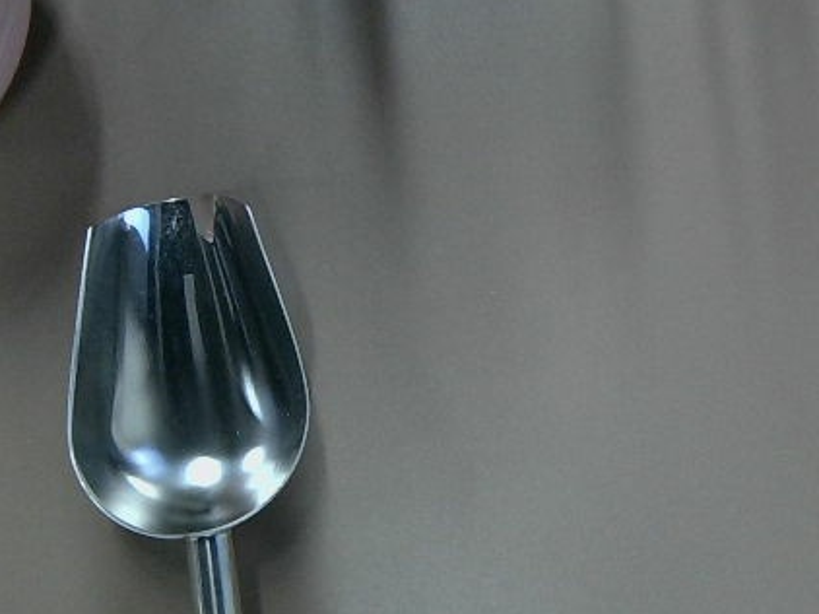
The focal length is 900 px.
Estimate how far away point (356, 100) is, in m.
0.414
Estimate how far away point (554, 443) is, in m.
0.412
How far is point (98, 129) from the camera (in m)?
0.407
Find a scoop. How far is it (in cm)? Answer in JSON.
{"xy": [187, 379], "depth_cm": 38.2}
